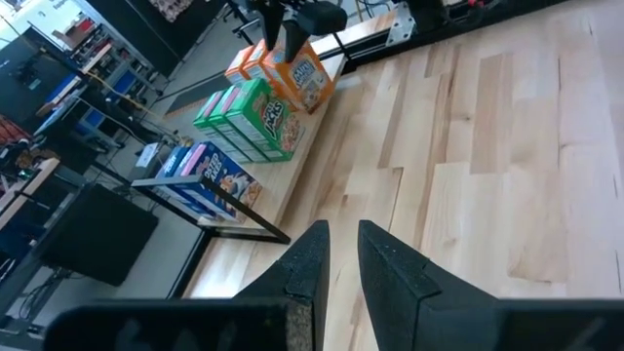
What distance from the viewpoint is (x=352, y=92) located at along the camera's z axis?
2.061 feet

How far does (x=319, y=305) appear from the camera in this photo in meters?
0.07

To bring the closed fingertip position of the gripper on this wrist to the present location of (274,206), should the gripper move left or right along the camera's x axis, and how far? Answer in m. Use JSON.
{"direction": "left", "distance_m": 0.072}

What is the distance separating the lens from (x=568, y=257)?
0.920 ft

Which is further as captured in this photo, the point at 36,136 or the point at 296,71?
the point at 36,136

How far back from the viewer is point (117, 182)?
3.28 metres

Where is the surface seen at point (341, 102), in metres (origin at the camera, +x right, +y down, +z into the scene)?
(0.053, -0.150, 0.627)

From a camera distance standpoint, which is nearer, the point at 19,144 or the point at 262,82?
the point at 262,82

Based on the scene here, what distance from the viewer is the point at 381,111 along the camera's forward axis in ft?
1.79

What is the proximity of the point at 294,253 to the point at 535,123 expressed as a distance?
40.7cm

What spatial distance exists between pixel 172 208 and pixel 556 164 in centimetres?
55.2

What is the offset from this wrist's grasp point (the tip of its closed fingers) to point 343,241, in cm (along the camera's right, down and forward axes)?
(2.9, 6.7, 32.2)

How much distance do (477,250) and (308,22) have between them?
324 millimetres

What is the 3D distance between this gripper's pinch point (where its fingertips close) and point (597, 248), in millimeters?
291

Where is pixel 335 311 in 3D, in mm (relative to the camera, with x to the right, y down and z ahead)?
(25, 160, 378)

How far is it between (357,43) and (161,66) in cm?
517.9

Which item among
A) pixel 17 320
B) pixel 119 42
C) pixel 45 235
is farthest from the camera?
pixel 119 42

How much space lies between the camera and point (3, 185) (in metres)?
2.35

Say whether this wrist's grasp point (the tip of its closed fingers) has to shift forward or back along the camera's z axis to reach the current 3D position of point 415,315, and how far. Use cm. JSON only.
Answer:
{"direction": "back", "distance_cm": 5.1}

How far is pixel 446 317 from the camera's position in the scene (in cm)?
4.8

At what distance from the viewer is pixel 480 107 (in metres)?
0.43

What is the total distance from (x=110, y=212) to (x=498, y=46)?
2.63m

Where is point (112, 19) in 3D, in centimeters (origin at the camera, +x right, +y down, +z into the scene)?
(-287.1, -226.3, 443.4)

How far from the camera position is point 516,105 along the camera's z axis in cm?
40.2

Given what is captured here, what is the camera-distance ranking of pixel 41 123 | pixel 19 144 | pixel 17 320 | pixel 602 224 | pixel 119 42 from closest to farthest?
pixel 602 224 < pixel 17 320 < pixel 19 144 < pixel 41 123 < pixel 119 42

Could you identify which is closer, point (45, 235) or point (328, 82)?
point (328, 82)

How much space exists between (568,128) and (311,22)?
0.32 metres
